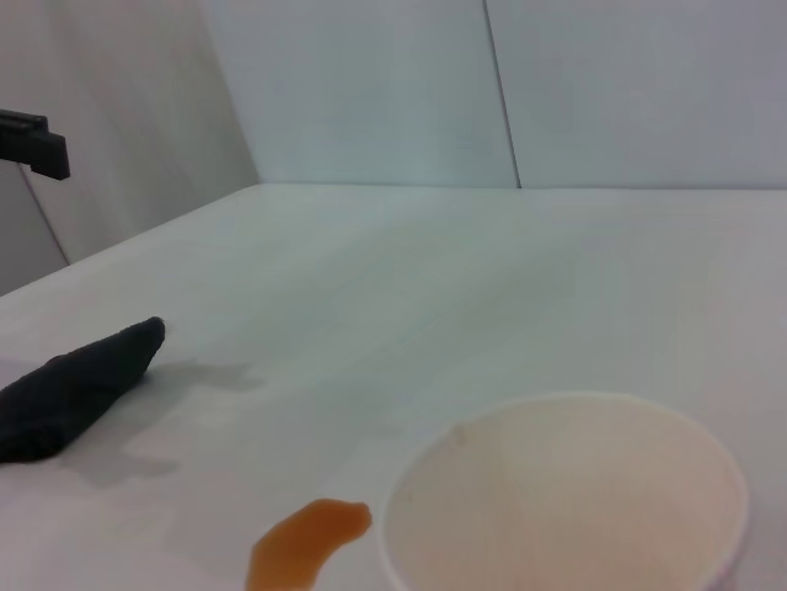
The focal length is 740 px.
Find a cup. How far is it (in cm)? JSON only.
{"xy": [566, 493], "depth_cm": 26.3}
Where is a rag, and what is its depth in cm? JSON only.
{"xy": [74, 388], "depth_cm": 40.7}
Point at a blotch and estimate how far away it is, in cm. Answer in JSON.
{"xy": [300, 542], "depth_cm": 27.7}
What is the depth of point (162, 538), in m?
0.303
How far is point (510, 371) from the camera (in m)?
0.352
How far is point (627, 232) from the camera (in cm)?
45.9
